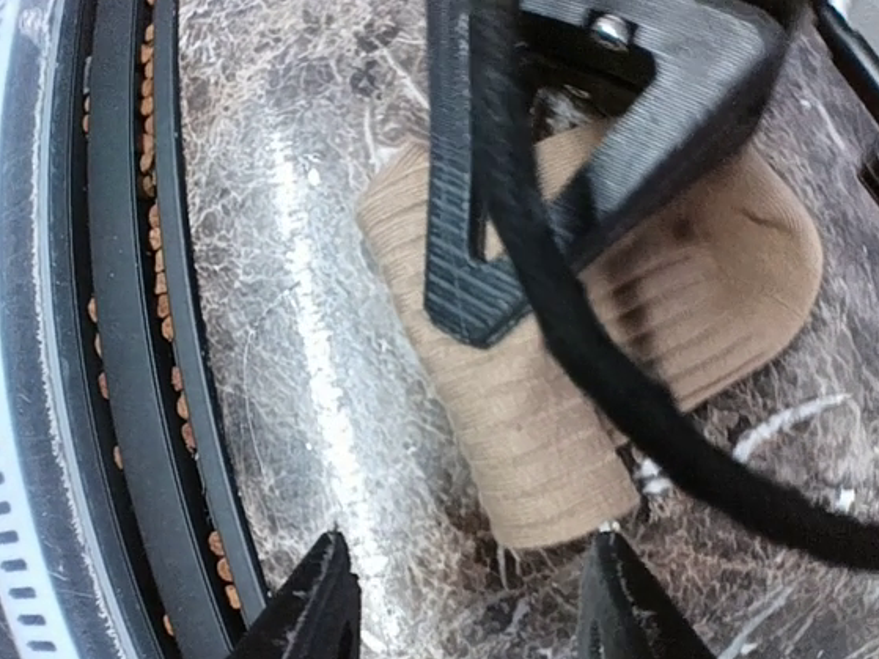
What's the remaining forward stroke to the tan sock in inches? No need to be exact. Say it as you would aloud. Three inches.
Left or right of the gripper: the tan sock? Right.
